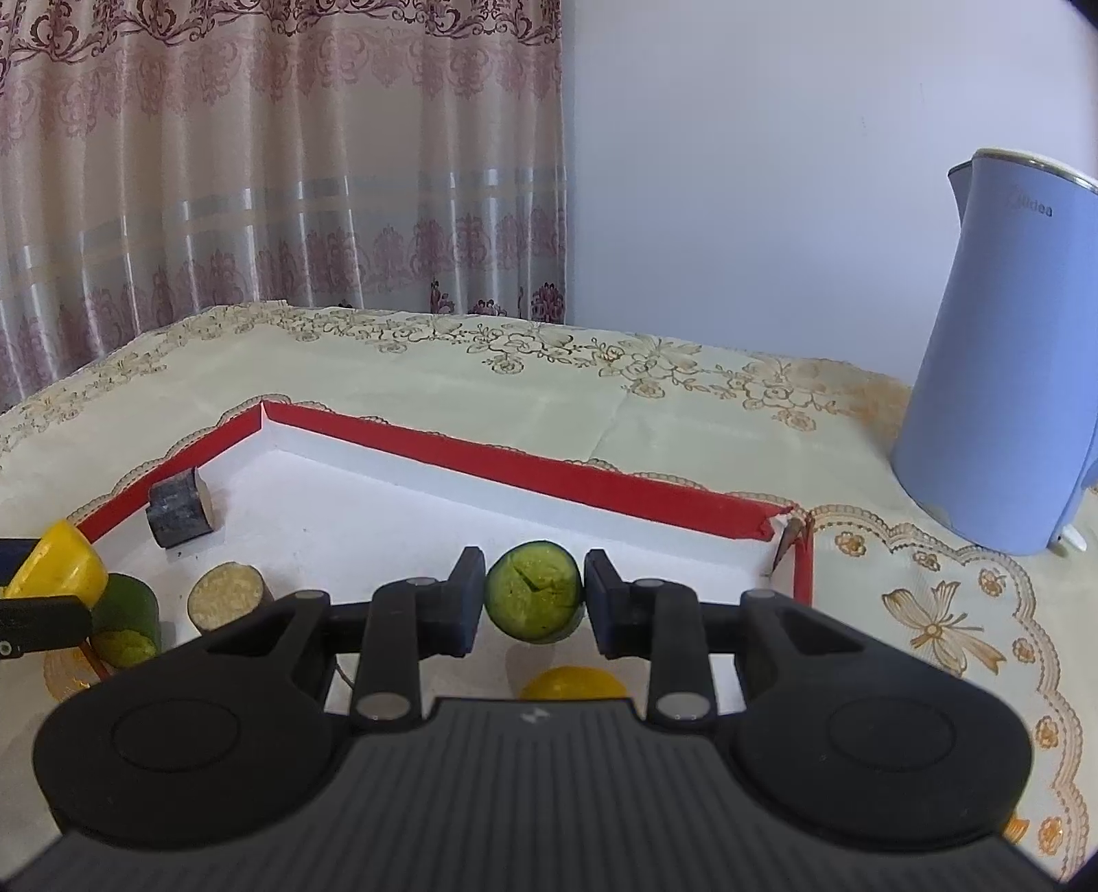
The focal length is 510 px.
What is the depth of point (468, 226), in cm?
110.0
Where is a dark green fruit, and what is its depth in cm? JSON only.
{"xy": [532, 593], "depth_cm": 12.9}
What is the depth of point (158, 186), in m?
0.647
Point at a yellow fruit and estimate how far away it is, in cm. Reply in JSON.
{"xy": [566, 683], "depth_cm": 14.0}
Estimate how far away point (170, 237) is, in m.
0.705
